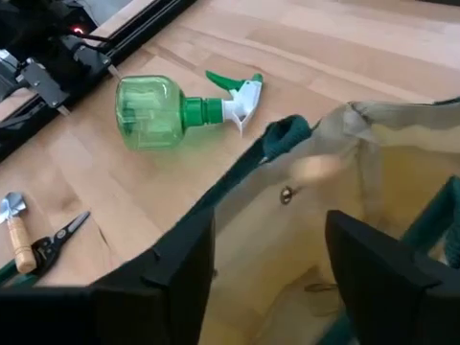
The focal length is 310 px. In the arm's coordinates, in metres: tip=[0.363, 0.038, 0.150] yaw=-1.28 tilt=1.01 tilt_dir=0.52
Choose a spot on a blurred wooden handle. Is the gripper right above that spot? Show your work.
Blurred wooden handle: pixel (317, 168)
Spot straight below the gripper: (330, 309)
Offset right in the image ~ 0.015 m (measured parallel to the ground, though from here the point appears left of the landing spot)
Offset up in the image ~ 0.048 m
Image right, in the arm's axes = (cos(yaw), sin(yaw)) = (cos(-1.28), sin(-1.28)) = (0.287, -0.958)
Image up, in the arm's axes = (-sin(yaw), cos(yaw)) = (0.958, 0.287)
Move = offset right * image right + offset up * image up = 0.015 * (0.287, -0.958) + 0.048 * (0.958, 0.287) = (0.050, -0.001) m
Goal = tip + move = (0.363, 0.038) + (0.050, -0.001) = (0.413, 0.037) m
Length of the move = sqrt(0.050**2 + (-0.001)**2) = 0.050 m
Lined up (within 0.02 m)? 0.050 >= 0.02, so no
